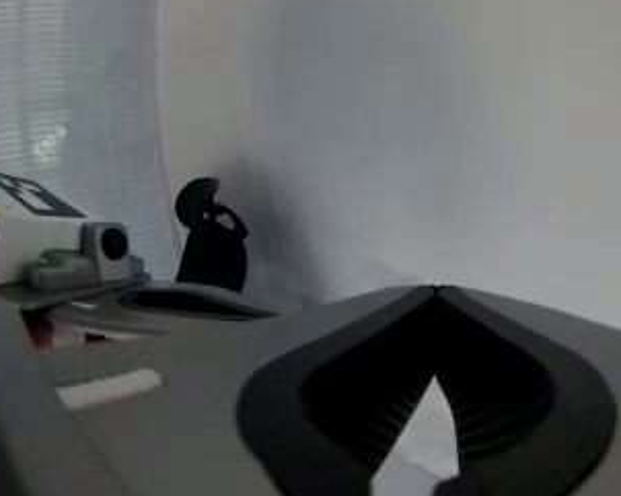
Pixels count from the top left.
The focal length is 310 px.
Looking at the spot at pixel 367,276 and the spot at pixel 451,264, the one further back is the spot at pixel 367,276.
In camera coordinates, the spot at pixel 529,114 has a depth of 0.219 meters.
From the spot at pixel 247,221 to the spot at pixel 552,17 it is 1.200 meters.
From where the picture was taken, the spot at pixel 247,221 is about 1.271 meters away.
